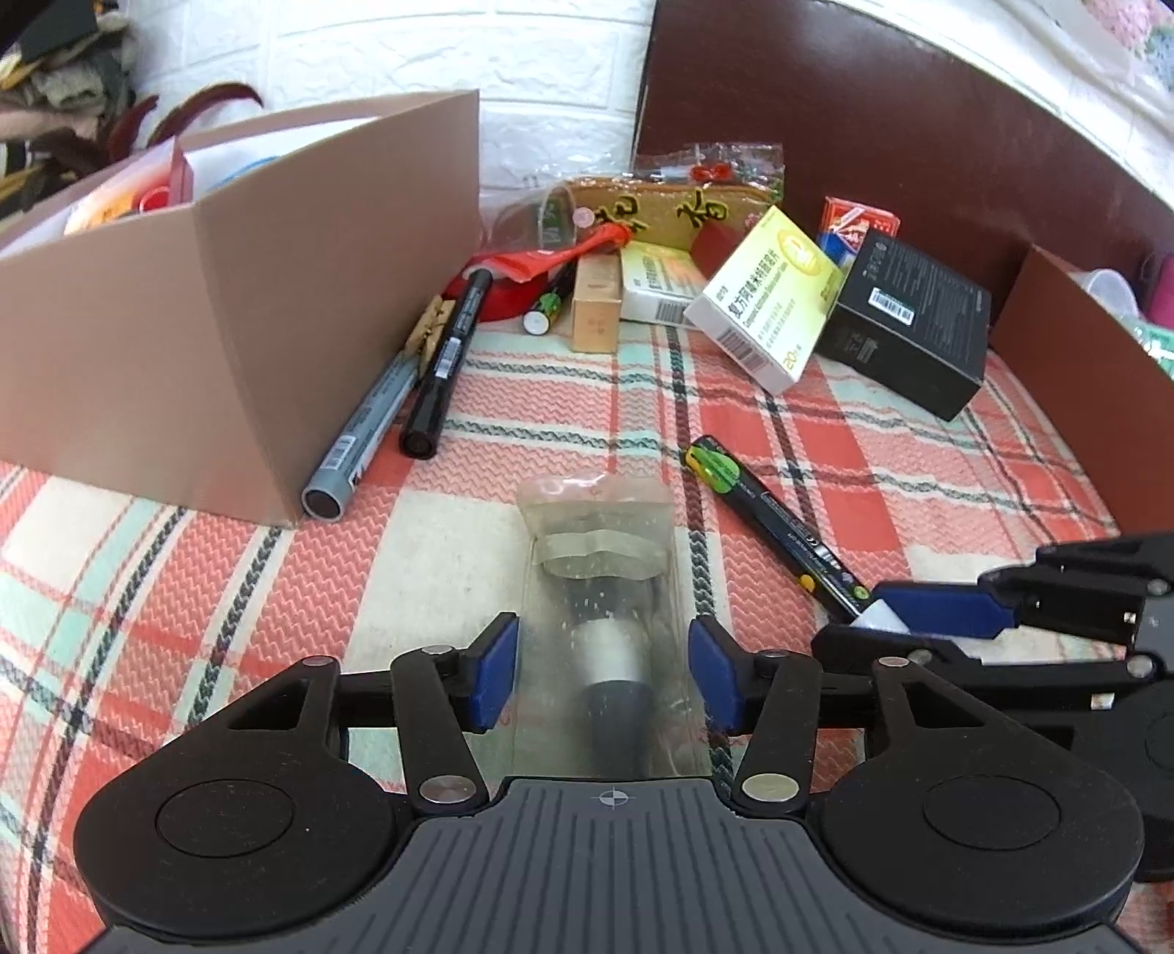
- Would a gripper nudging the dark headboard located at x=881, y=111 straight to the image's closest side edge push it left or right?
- Right.
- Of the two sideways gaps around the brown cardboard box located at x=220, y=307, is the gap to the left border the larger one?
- No.
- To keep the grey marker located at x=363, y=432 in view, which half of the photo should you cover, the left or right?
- Right.
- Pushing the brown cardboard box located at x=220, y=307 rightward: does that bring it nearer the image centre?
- Yes.
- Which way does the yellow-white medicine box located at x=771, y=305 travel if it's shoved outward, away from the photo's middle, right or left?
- Right.
